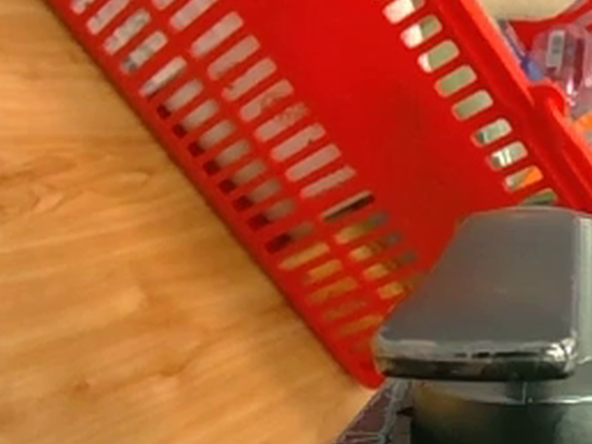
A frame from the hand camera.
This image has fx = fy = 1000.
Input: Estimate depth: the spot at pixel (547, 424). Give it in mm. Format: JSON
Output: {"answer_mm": 113}
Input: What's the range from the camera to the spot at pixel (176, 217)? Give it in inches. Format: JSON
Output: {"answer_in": 25.0}
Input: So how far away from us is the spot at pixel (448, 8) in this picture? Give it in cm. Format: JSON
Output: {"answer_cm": 50.3}
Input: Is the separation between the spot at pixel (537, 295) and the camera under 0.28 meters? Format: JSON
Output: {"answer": true}
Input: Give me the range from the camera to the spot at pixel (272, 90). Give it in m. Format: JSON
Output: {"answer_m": 0.591}
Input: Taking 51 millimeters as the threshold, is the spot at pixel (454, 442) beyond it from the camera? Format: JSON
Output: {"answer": true}
